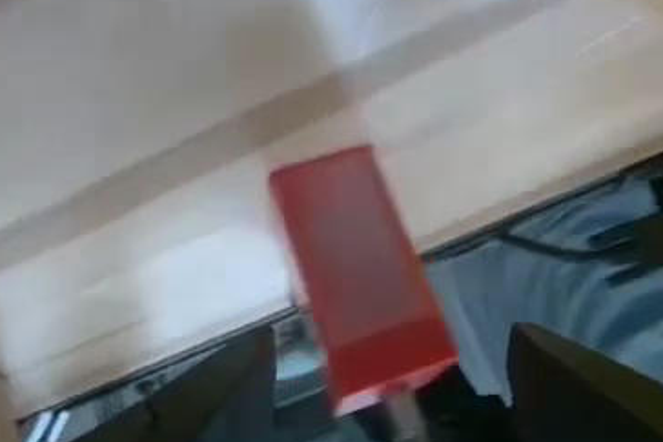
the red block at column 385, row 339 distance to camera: 126 millimetres
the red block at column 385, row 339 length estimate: 56 millimetres
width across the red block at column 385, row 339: 27 millimetres
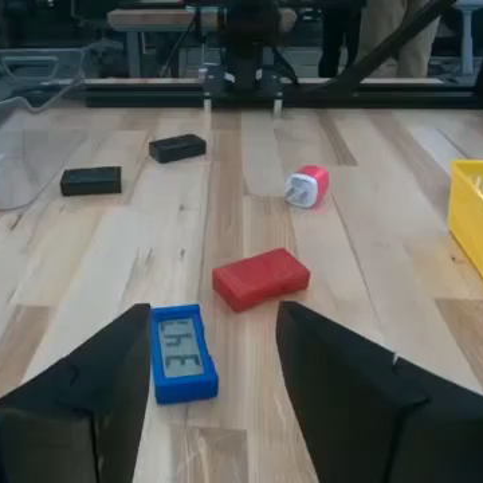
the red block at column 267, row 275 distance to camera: 307 millimetres
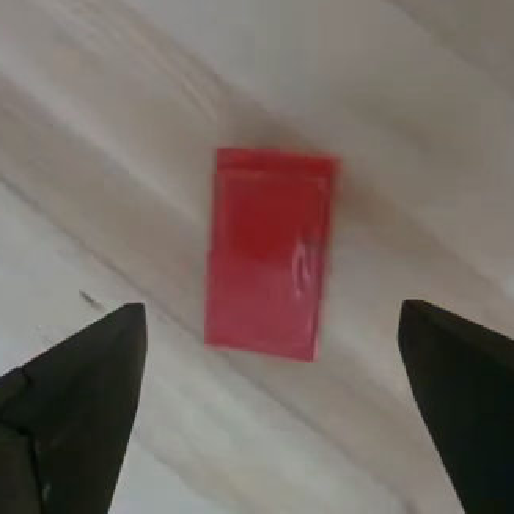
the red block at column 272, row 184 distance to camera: 143 millimetres
